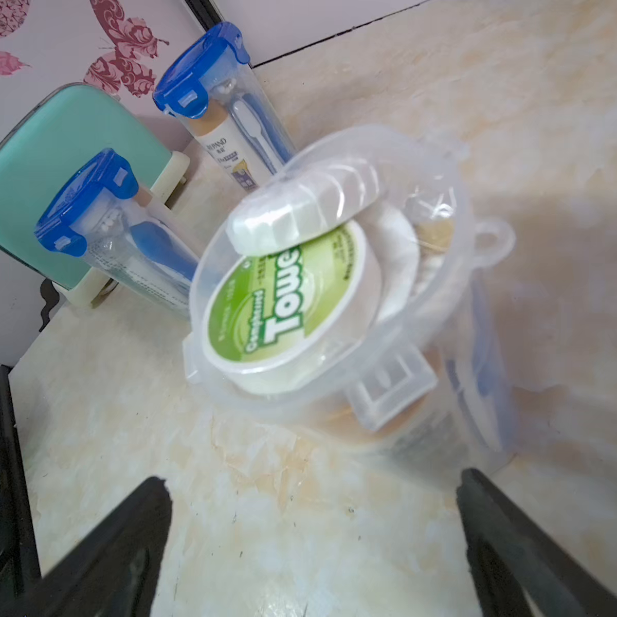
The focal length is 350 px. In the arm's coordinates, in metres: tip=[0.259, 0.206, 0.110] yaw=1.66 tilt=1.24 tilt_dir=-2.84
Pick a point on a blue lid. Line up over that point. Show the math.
Blue lid: at (179, 84)
Spot straight below the gripper: (426, 546)
Offset right in the image: about -0.092 m
Offset up in the image: about 0.271 m
Image right, in the arm's axes = (cos(yaw), sin(yaw)) = (cos(1.66), sin(1.66)) = (-0.089, 0.996)
Image up, in the arm's axes = (-sin(yaw), cos(yaw)) = (-0.996, -0.089)
Move = offset right * image right + offset up * image up = -0.092 * (-0.089, 0.996) + 0.271 * (-0.996, -0.089) = (-0.262, -0.116) m
New position = tip + move = (0.259, 0.206) + (-0.262, -0.116) = (-0.003, 0.090) m
Length of the move = sqrt((-0.262)^2 + (-0.116)^2) = 0.287 m
Lined up already (within 0.02 m)? 0.287 >= 0.02, so no
